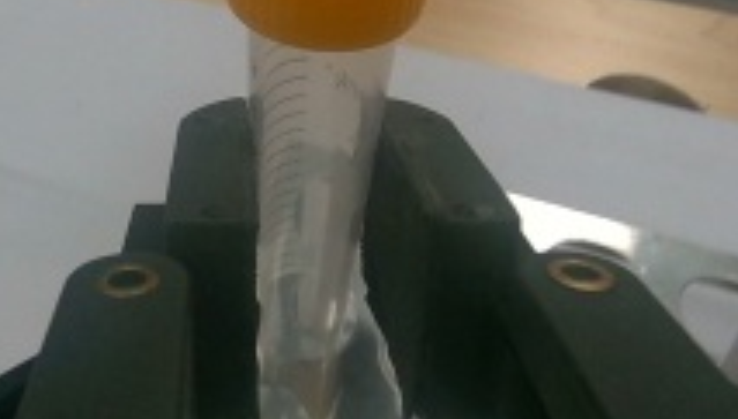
### In terms of distance to the camera, which is greater: the surface at column 327, row 316 or the surface at column 174, row 91?
the surface at column 174, row 91

### Quick sanity check: the surface at column 521, row 109 more than 60 cm out from the camera?
no

### the depth at the surface at column 604, row 268 in cm?
7.7 cm

### camera to the surface at column 213, row 164 distance pls
Report lengths in cm.
8.1 cm

### Please tell me the depth of the surface at column 445, row 209 as seen from the camera. Report lengths in cm.
7.7 cm

### Estimate the true distance between the surface at column 604, row 268 and the surface at column 355, row 8. Report lengths in cm.
3.6 cm

### How far does the camera sit from the surface at column 355, row 8 in cm?
6.3 cm

### How far is it from the surface at column 327, row 316 over to the surface at column 174, row 91 in cm?
18.3 cm

